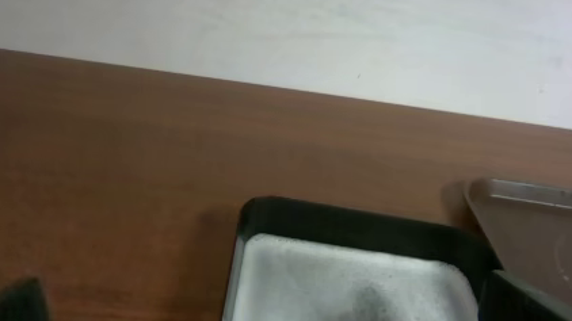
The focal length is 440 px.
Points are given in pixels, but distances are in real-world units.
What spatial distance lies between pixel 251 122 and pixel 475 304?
30.1cm

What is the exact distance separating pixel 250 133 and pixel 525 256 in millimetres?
292

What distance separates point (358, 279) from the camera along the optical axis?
328 mm

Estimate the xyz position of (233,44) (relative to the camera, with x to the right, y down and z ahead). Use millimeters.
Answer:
(-70, -156, 581)

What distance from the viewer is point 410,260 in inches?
13.71

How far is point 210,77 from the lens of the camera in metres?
0.606

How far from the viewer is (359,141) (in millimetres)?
525

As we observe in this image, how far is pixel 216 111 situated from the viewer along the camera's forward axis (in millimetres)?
523

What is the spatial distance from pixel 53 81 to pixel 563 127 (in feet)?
2.341

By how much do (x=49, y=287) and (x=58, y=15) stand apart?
1.346 feet

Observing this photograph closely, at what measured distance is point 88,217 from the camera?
0.339 m

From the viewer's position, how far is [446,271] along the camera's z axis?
346mm

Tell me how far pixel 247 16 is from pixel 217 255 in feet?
1.138

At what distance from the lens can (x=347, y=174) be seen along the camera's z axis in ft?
1.507

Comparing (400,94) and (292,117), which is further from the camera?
(400,94)

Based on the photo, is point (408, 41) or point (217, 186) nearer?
point (217, 186)

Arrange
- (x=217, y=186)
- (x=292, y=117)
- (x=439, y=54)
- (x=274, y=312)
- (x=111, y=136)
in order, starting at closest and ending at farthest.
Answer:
(x=274, y=312)
(x=217, y=186)
(x=111, y=136)
(x=292, y=117)
(x=439, y=54)

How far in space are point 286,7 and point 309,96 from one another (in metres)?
0.123

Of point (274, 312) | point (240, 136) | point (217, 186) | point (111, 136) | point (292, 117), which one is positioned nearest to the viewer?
point (274, 312)

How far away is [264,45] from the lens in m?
0.584

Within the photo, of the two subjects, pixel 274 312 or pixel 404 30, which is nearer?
pixel 274 312

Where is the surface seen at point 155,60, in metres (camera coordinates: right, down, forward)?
(-0.179, -0.137, 0.590)

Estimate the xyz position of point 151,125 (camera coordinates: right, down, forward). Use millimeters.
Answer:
(-147, -39, 473)
